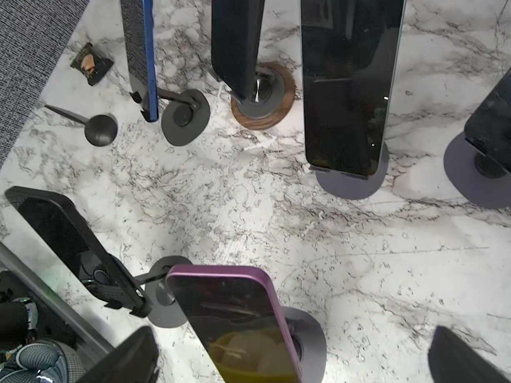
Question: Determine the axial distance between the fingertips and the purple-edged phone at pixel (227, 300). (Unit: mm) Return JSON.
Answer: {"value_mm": 77}

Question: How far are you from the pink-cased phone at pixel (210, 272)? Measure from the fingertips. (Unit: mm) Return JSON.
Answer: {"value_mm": 105}

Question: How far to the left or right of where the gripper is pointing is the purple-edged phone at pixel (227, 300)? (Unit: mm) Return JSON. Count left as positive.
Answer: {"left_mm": 49}

